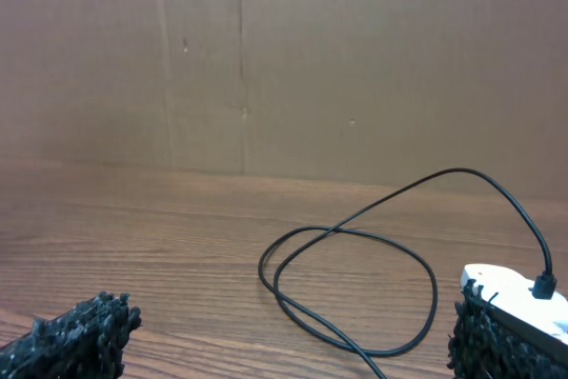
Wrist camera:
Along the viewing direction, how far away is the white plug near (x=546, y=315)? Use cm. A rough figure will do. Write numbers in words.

Twenty-seven centimetres

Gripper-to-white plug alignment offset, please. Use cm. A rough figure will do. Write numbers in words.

Twenty centimetres to the right and fourteen centimetres down

